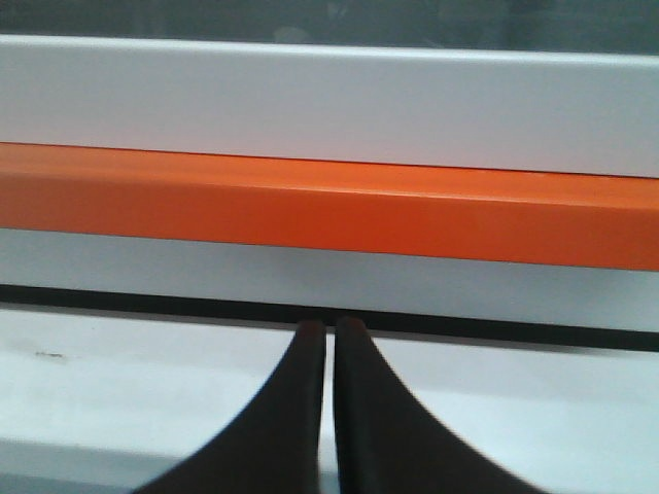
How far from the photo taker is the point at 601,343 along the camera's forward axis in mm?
204

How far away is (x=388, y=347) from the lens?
0.664 ft

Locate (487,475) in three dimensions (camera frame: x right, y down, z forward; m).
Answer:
(0.020, 0.030, 0.062)

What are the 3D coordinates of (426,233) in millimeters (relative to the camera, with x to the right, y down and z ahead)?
(32, 1, 161)

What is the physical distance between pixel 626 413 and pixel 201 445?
148 millimetres

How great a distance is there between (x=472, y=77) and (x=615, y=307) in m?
0.11

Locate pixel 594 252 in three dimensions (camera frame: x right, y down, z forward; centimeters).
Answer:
(8.4, 0.7, 16.0)

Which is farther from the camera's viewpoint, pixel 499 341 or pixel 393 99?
pixel 499 341

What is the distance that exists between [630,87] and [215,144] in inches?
5.31

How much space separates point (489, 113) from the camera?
0.16 meters

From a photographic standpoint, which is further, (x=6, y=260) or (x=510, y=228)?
(x=6, y=260)

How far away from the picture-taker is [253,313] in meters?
0.22

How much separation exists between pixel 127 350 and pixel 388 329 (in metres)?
0.10

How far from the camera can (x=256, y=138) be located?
17.5 cm

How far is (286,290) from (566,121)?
0.393 feet

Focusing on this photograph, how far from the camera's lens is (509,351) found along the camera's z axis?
0.20 meters

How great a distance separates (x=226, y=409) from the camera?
181 millimetres

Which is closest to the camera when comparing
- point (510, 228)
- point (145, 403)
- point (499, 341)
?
point (510, 228)

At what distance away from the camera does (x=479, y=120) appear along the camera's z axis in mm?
165

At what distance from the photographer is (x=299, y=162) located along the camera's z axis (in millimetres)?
175

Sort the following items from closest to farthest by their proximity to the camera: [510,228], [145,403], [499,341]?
[510,228] → [145,403] → [499,341]

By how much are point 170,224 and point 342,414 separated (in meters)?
0.10

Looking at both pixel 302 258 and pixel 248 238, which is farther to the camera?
pixel 302 258
